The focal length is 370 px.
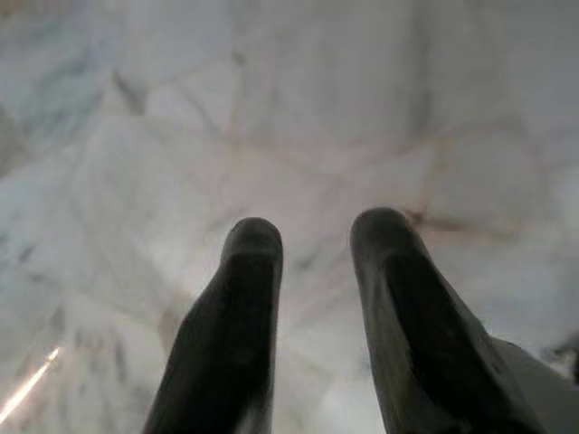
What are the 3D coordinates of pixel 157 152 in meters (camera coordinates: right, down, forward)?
(-0.286, -0.135, 0.770)

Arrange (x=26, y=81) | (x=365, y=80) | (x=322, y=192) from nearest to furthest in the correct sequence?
(x=322, y=192) < (x=365, y=80) < (x=26, y=81)

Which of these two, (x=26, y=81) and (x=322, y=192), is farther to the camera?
(x=26, y=81)

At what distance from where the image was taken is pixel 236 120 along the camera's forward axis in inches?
29.42

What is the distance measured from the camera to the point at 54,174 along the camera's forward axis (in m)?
0.812

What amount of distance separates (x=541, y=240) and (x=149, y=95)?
0.800 meters

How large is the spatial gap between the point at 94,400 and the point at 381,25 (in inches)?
38.67

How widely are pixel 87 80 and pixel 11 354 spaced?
62.4 centimetres

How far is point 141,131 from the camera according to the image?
780mm

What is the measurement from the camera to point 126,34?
0.800 meters

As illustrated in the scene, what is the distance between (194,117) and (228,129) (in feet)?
0.263

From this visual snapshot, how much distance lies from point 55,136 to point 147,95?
0.781 feet

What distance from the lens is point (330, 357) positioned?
66.0 cm

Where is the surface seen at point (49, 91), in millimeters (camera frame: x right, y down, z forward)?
(-554, -283, 825)

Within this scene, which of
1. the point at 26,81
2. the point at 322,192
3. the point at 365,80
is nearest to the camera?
the point at 322,192

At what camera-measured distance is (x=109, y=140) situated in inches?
31.21

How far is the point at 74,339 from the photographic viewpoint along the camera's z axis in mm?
770

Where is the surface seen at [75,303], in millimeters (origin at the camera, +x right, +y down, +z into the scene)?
(-466, 185, 779)

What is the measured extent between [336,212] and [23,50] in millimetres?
814

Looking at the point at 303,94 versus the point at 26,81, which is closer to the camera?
the point at 303,94

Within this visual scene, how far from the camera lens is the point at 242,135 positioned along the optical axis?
74.0 centimetres

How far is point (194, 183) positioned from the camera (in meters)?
0.745

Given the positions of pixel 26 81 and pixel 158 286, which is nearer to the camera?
pixel 158 286
